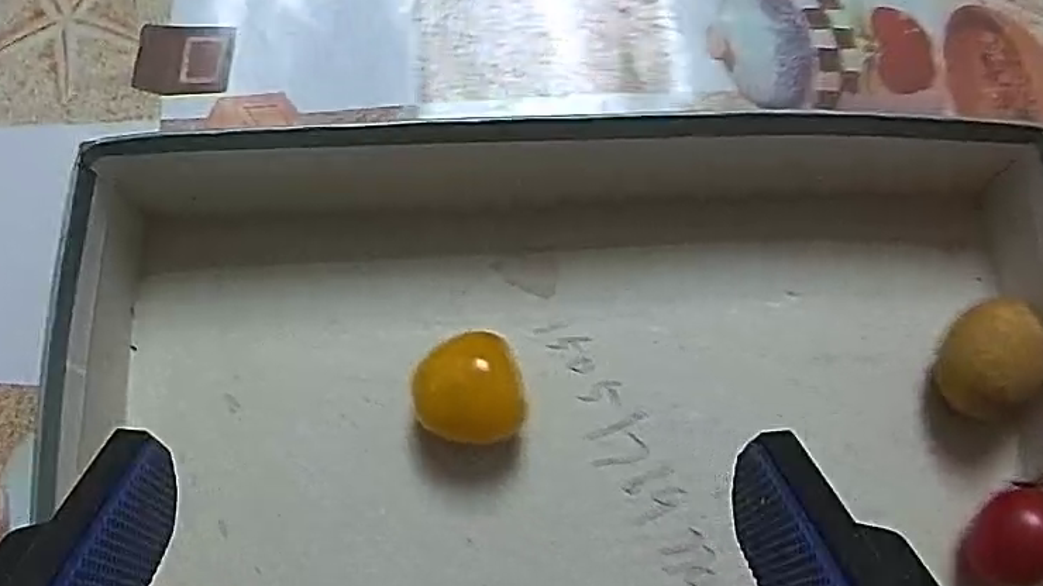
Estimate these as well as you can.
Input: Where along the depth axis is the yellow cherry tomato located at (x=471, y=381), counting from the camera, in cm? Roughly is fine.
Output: 16 cm.
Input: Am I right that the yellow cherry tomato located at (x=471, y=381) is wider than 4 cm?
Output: No.
